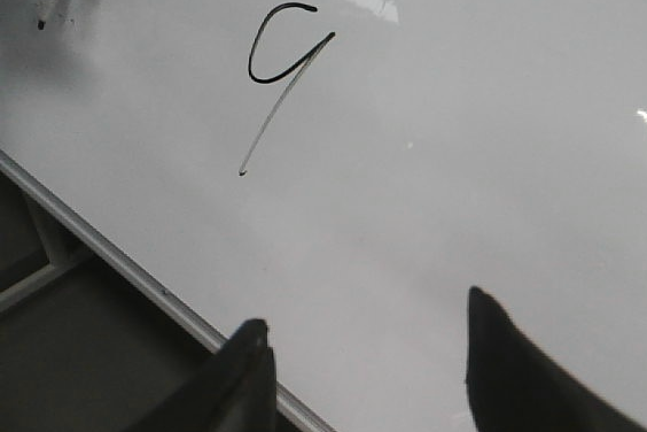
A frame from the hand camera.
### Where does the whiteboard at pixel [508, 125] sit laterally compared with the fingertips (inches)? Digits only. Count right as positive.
+3.3

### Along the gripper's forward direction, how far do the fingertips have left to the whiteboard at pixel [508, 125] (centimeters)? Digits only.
24.1

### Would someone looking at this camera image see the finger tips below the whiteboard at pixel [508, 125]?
yes

